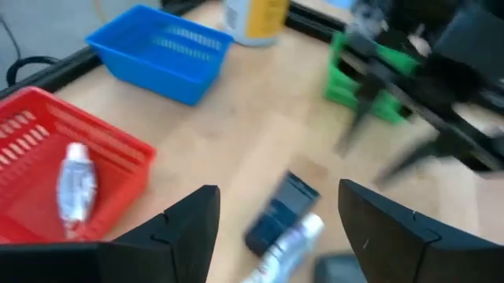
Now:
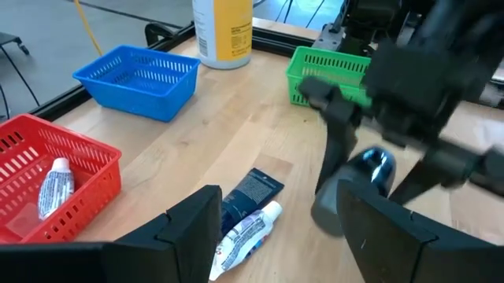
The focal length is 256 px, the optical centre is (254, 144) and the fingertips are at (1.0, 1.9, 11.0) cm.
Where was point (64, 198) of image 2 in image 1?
[88, 194]
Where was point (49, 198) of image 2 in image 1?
[70, 194]
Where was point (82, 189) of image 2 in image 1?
[112, 187]
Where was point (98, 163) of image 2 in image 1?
[124, 156]
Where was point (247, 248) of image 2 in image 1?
[291, 267]
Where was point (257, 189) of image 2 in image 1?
[294, 198]
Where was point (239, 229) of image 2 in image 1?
[283, 246]
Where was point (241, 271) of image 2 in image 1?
out of view
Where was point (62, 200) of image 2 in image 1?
[85, 197]
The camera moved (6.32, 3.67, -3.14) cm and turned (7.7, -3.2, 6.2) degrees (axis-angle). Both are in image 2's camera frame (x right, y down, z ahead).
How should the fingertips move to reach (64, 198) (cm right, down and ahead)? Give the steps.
In image 1: (88, 194)
Lens distortion: small
With the camera's turn undone = (88, 194) rotated by (-7.7, 3.2, -6.2) degrees = (110, 246)
Parallax in y = 246 - 198 = 48 px
Pixels from centre = 246 - 144 = 102 px
Depth = (focal length * move down - pixels from centre * move ahead) / parallax = (256 * 3.67 - 102 * (-3.14)) / 48 = (939.52 - (-320.28)) / 48 = 1259.8 / 48 = 26.2 cm
Right of the camera ≈ -19.6 cm
Down from the camera ≈ 5.6 cm
Offset = (right, down, depth) - fingertips = (-19.6, 5.6, 26.2) - (1.0, 1.9, 11.0) = (-20.6, 3.7, 15.2) cm
Would closing now pinch that exact spot? no
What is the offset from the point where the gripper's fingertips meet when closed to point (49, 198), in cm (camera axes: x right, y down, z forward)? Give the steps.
In image 1: (70, 194)
Lens distortion: small
With the camera's turn undone = (70, 194) rotated by (-7.7, 3.2, -6.2) degrees = (92, 247)
Parallax in y = 247 - 198 = 49 px
Pixels from centre = 247 - 144 = 103 px
Depth = (focal length * move down - pixels from centre * move ahead) / parallax = (256 * 3.67 - 103 * (-3.14)) / 49 = (939.52 - (-323.42)) / 49 = 1262.94 / 49 = 25.8 cm
Right of the camera ≈ -21.0 cm
Down from the camera ≈ 5.5 cm
Offset = (right, down, depth) - fingertips = (-21.0, 5.5, 25.8) - (1.0, 1.9, 11.0) = (-22.0, 3.6, 14.8) cm
Would closing now pinch that exact spot? no
